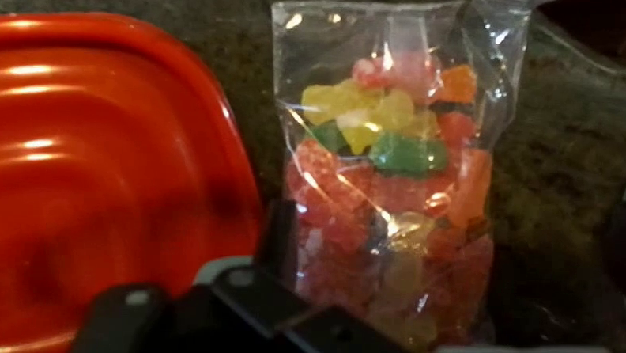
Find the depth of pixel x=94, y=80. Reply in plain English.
It's 19 cm away.
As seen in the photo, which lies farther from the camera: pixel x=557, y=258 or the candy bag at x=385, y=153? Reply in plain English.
It's pixel x=557, y=258.
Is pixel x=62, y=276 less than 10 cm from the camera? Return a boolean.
False
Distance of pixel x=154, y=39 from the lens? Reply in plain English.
Maybe 19 cm.
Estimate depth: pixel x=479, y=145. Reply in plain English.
Maybe 19 cm.
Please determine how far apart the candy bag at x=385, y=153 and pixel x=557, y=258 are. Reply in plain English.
Roughly 9 cm in a straight line.
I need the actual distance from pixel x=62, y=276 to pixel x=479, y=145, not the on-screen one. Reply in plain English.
Best guess: 15 cm.
